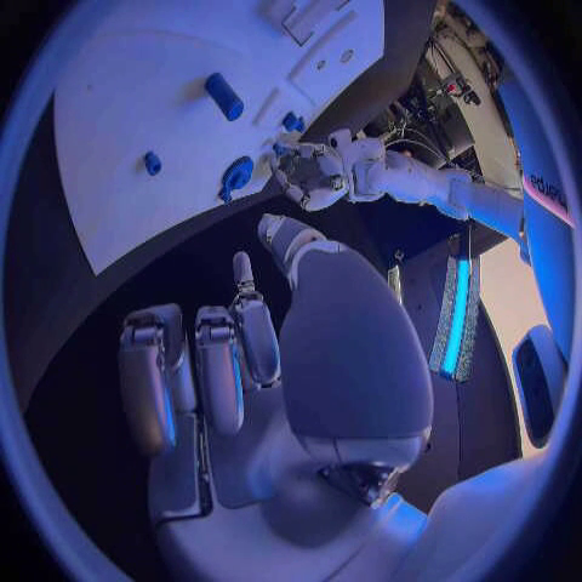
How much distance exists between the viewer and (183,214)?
0.23 meters

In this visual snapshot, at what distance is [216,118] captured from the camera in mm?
128

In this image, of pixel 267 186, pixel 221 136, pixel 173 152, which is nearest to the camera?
pixel 173 152

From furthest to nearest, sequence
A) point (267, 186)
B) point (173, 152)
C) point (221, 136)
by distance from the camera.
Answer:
point (267, 186)
point (221, 136)
point (173, 152)

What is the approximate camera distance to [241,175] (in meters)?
0.25

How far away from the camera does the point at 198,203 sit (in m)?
0.24

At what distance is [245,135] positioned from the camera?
18.8cm

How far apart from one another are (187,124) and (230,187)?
150 millimetres

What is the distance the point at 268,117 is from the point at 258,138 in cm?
4.5

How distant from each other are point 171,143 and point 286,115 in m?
0.17

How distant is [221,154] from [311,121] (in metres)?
0.20

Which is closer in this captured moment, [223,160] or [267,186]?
[223,160]

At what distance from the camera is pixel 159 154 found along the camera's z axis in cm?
10.9

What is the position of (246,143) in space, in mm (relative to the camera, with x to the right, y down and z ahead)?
(-61, -177, 207)

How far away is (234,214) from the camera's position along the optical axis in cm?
41.8

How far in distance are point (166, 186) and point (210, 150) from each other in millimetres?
64

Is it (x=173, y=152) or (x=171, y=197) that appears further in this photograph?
(x=171, y=197)

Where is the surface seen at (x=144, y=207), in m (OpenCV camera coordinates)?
(-0.169, -0.078, 0.142)

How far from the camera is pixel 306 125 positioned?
26.3 cm

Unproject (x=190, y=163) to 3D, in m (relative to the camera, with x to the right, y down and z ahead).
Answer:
(-0.116, -0.122, 0.155)

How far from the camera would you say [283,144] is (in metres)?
0.24

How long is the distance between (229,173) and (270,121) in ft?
0.30
